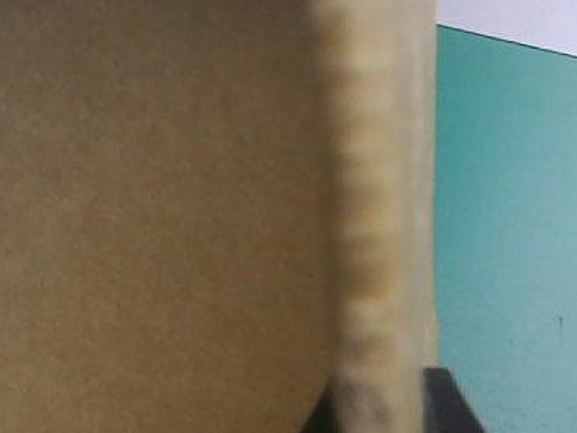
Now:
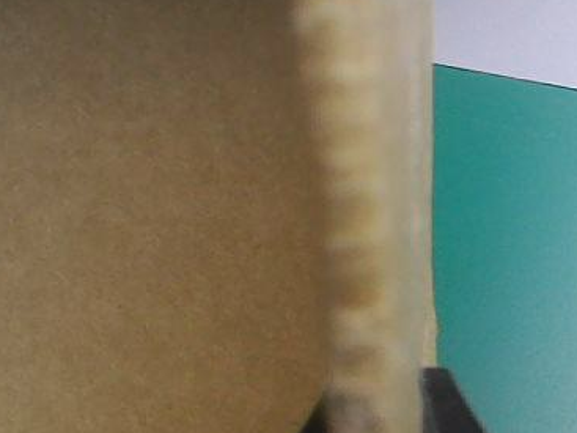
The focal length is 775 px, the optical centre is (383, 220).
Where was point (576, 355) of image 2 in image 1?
[458, 300]
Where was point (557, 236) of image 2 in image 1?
[444, 182]
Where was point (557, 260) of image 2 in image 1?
[444, 206]
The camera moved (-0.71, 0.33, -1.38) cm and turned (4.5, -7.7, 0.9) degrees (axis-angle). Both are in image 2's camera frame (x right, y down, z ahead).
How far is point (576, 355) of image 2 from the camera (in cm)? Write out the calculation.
In image 1: (458, 300)
Lens distortion: small
Without the rotation = (458, 300) rotated by (-4.5, 7.7, -0.9) degrees = (569, 363)
Parallax in y = 363 - 355 = 8 px, too small to triangulate
Estimated depth ≈ 50.6 cm
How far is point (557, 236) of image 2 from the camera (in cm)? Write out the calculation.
In image 1: (444, 182)
Lens distortion: small
Without the rotation = (444, 182) rotated by (-4.5, 7.7, -0.9) degrees = (550, 241)
Parallax in x = 550 - 557 = -7 px, too small to triangulate
Estimated depth ≈ 56.4 cm
